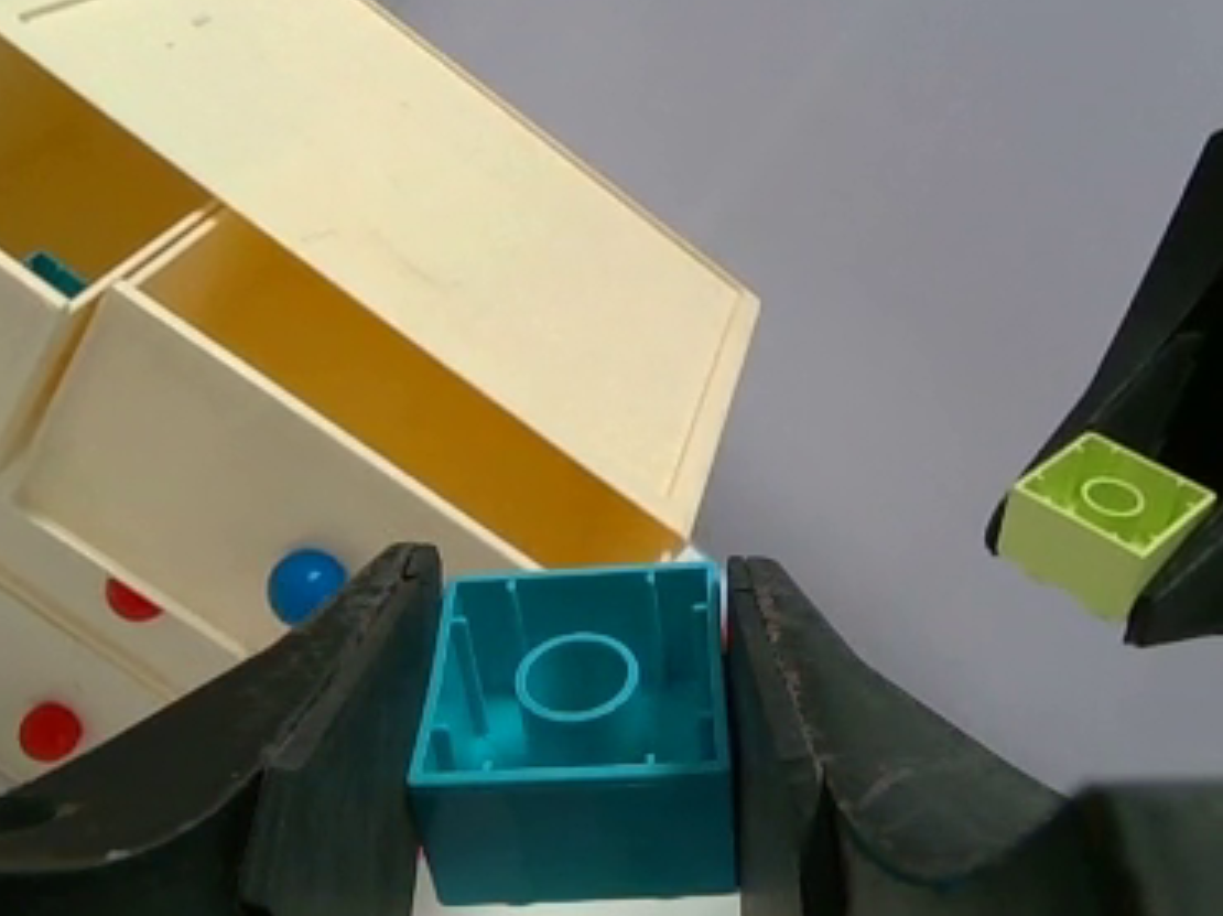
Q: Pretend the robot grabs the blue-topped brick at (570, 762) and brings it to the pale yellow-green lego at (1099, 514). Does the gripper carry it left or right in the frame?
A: right
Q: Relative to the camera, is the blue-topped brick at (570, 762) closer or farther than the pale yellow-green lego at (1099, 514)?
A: closer
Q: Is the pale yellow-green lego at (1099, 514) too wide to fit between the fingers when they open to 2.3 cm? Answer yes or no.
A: Yes
